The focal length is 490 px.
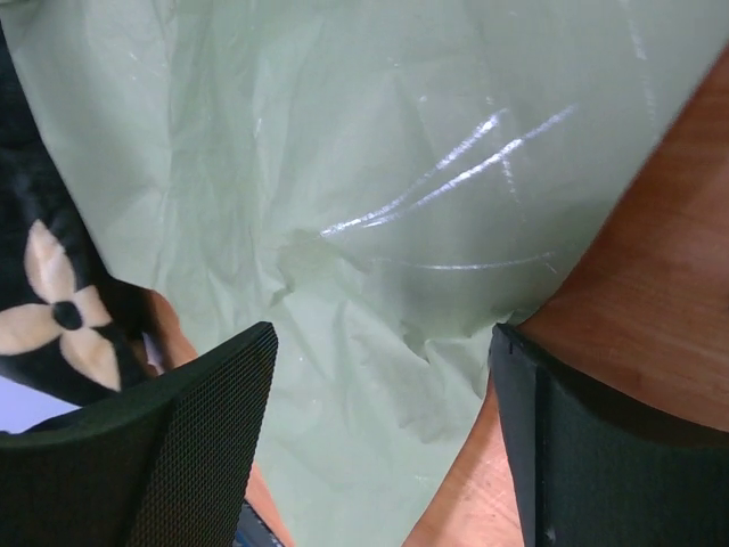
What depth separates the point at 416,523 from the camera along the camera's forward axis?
22.3 centimetres

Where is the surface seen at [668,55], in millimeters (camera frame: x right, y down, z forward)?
(59, -43, 90)

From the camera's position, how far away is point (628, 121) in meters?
0.10

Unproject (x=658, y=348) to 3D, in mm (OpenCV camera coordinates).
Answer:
(69, 18, 110)

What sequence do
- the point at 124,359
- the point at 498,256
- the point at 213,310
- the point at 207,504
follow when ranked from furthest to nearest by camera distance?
the point at 124,359, the point at 213,310, the point at 498,256, the point at 207,504

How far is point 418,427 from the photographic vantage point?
0.635 feet

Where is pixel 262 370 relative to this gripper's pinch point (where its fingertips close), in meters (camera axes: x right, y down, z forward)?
(-0.034, 0.008, -0.014)

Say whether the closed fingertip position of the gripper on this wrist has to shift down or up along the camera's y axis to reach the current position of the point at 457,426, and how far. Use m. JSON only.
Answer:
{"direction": "down", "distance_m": 0.037}

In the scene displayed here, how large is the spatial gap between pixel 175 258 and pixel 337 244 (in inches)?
7.98

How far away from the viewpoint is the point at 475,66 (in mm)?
121

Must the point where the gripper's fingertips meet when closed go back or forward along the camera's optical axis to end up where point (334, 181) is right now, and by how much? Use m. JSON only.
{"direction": "forward", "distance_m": 0.029}

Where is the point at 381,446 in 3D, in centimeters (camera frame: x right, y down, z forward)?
(0.8, 7.7, 21.9)

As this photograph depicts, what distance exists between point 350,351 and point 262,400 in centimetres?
7.9

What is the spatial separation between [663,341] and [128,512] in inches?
4.36

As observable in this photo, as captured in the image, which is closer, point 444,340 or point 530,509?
point 530,509

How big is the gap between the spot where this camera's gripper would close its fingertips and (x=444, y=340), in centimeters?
3.0

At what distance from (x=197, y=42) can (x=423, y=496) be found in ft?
0.77

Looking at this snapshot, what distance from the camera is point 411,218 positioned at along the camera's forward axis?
157mm

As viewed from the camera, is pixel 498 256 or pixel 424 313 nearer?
pixel 498 256

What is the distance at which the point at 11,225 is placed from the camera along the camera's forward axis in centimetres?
43.8

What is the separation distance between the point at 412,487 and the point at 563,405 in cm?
14.8

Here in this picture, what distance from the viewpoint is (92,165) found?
0.37 m

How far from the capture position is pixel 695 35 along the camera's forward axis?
86mm

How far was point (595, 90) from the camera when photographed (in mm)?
103

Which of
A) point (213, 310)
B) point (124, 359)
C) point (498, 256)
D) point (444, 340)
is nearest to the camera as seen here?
point (498, 256)

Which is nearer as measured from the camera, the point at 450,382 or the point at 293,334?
the point at 450,382

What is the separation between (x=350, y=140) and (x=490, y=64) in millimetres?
59
